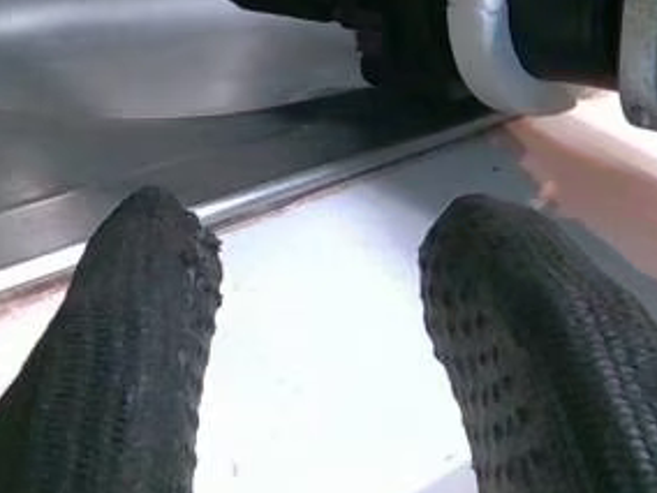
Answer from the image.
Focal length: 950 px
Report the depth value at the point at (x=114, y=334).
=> 2.9in
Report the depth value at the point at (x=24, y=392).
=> 2.7in
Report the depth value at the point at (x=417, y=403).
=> 6.5in
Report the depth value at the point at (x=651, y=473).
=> 2.5in
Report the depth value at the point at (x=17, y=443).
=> 2.5in
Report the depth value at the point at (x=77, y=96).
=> 21.7in
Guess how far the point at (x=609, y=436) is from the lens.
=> 2.6in
